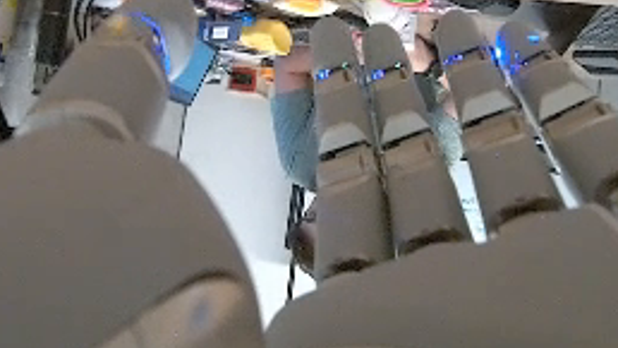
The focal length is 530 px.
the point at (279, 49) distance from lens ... 1.0 meters.
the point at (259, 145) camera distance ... 2.5 meters.
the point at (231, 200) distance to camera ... 2.5 meters.
